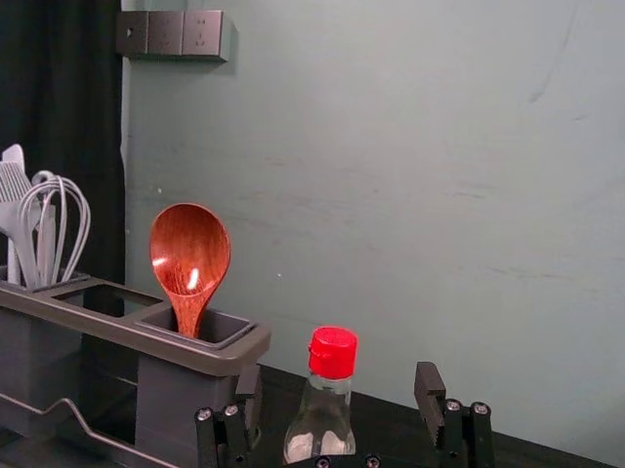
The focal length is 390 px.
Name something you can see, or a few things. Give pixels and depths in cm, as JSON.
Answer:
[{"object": "bottle", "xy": [322, 410], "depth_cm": 23.4}]

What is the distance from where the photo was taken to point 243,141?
83.3 centimetres

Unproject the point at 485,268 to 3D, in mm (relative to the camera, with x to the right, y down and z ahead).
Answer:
(326, 63, 719)

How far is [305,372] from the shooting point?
859mm

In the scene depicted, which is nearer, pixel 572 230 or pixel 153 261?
pixel 153 261

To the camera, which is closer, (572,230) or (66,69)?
(572,230)

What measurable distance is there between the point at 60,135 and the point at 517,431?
1113mm

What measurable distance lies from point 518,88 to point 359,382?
2.131 feet

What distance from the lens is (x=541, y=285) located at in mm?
693

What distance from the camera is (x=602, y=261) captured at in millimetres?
661

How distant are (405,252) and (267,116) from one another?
401mm

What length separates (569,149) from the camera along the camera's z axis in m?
0.65

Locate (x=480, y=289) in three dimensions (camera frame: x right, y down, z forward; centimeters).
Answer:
(32.0, 10.3, 72.6)

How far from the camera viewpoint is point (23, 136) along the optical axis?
767 mm

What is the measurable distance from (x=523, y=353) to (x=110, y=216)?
0.93 metres

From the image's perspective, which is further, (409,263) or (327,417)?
(409,263)

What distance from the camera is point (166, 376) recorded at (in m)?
0.24

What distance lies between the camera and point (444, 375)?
2.522 ft
